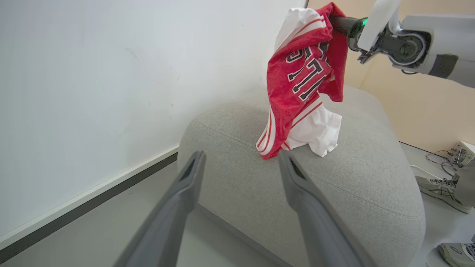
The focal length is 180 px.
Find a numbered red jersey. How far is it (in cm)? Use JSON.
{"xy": [304, 74], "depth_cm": 30.2}
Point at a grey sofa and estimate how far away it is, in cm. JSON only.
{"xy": [352, 177], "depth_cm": 33.1}
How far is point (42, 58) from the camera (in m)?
0.322
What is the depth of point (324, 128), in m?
0.354
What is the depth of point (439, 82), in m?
1.082
